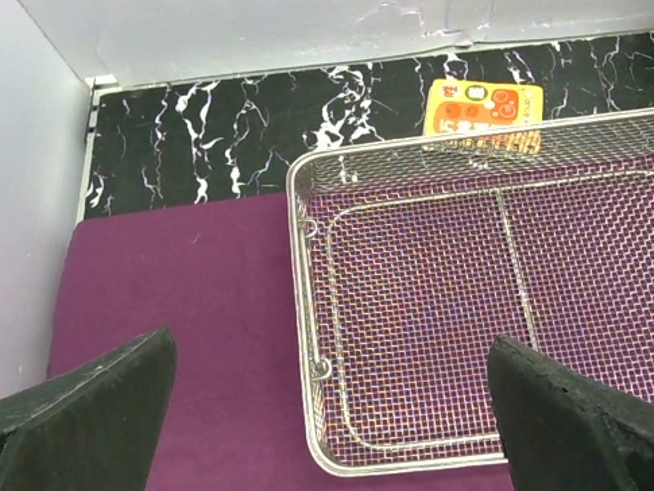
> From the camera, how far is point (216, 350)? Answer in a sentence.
From the lens, point (216, 350) is about 44 centimetres away.
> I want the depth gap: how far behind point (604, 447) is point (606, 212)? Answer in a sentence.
Point (606, 212) is farther from the camera than point (604, 447) by 37 centimetres.
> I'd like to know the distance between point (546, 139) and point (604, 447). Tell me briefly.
Straight-line distance, point (546, 139) to point (604, 447): 41 centimetres.
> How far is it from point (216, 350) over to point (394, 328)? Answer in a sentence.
The vector from point (216, 350) to point (394, 328) has a length of 15 centimetres.
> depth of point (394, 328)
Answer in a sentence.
The depth of point (394, 328) is 43 centimetres.
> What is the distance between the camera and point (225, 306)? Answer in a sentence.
In camera coordinates, point (225, 306) has a depth of 46 centimetres.
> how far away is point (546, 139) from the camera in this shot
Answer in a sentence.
The estimated depth of point (546, 139) from the camera is 45 centimetres.
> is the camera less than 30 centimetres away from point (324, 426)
No
